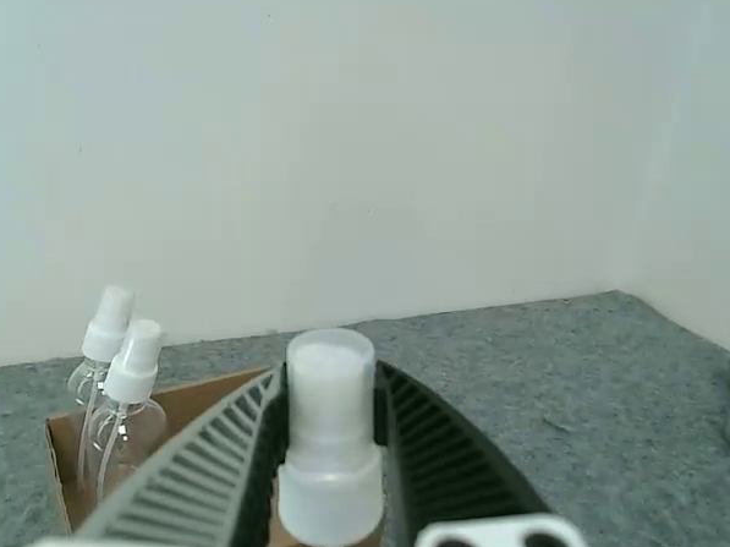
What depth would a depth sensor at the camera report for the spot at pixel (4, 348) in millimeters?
around 557 millimetres

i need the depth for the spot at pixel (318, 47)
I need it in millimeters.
around 529 millimetres

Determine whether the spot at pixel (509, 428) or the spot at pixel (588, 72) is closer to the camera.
the spot at pixel (509, 428)

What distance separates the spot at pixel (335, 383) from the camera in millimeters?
around 119 millimetres

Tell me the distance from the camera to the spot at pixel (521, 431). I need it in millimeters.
around 543 millimetres

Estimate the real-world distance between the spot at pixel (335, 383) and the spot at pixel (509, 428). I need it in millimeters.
around 469 millimetres

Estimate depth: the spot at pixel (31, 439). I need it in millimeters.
around 467 millimetres

